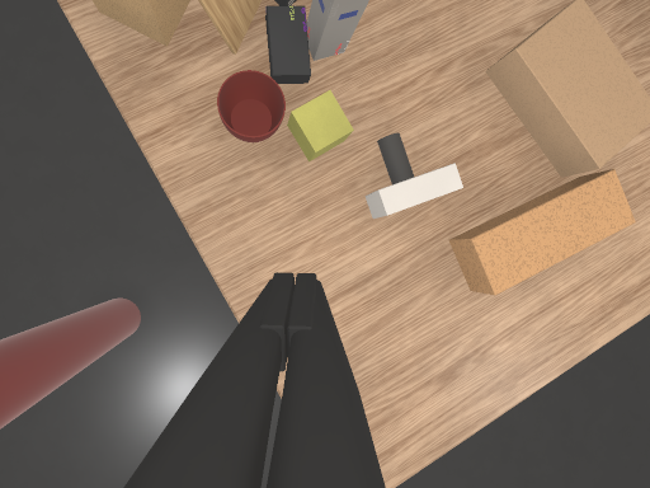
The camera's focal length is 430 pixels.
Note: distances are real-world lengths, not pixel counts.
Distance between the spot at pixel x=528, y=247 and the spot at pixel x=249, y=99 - 25.7 centimetres
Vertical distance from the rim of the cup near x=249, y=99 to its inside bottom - 3.7 centimetres
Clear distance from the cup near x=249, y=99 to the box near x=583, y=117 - 19.1 centimetres
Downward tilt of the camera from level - 80°
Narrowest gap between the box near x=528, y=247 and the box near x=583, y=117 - 0.7 centimetres
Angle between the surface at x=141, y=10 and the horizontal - 90°
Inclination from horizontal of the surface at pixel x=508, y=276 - 0°
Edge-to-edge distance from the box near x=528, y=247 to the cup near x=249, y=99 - 17.3 centimetres
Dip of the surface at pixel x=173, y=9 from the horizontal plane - 90°
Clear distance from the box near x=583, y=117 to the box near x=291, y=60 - 16.3 centimetres
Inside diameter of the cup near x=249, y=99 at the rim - 4.7 centimetres
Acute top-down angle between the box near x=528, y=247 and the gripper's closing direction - 26°
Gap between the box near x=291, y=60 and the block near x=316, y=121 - 2.1 centimetres
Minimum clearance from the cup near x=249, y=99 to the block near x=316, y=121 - 0.5 centimetres
